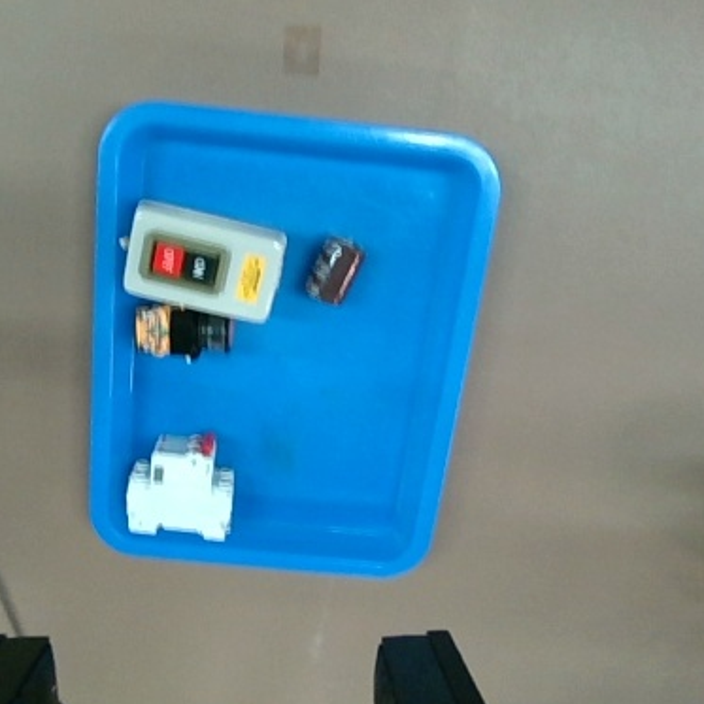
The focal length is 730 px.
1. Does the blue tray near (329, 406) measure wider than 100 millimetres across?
Yes
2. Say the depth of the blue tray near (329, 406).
I'd say 0.559 metres.
